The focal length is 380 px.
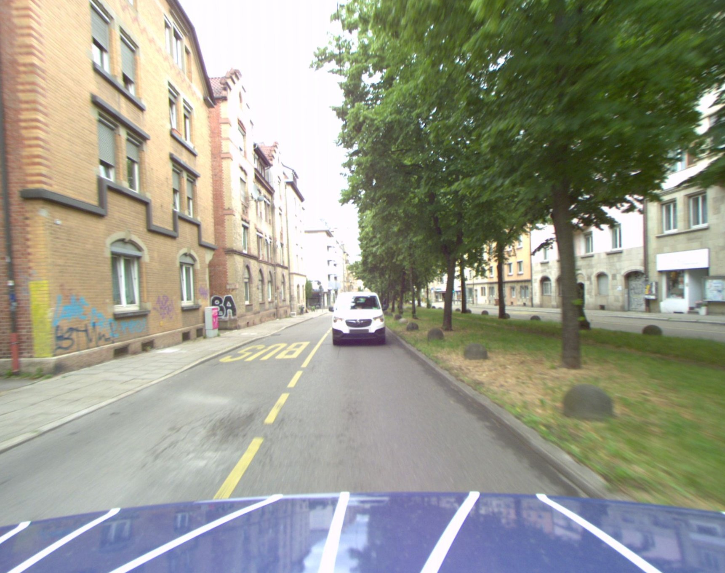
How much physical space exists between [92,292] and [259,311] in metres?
16.7

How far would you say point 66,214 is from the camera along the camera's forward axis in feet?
28.7

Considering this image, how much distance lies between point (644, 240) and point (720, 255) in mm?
5130

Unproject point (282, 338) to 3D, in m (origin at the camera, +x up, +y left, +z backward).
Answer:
(-2.41, 3.77, -17.48)

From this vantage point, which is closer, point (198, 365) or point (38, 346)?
point (38, 346)

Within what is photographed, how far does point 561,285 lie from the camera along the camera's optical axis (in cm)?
635

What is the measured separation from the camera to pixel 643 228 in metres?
25.1

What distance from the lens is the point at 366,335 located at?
1327 cm

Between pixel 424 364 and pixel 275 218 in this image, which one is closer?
pixel 424 364

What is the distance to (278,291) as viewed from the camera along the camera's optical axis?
109 ft

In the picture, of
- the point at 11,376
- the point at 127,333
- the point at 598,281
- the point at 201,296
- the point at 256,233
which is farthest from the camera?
the point at 598,281

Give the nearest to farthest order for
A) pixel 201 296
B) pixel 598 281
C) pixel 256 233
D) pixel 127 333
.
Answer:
pixel 127 333, pixel 201 296, pixel 256 233, pixel 598 281

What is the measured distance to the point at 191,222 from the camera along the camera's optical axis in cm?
1554

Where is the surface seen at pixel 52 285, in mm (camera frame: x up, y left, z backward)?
(31, 6936, -8223)

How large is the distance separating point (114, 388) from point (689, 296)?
89.8 ft

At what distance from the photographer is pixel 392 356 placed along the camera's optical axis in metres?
10.9

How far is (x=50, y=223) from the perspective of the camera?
8262 mm

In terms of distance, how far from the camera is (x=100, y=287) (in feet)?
32.2

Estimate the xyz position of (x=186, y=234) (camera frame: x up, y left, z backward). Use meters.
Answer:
(2.10, 7.14, -15.23)

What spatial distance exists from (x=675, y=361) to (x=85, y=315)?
521 inches

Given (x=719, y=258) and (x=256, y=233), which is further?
(x=256, y=233)

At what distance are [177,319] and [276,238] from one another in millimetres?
19760

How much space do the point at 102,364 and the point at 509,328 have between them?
1497 centimetres
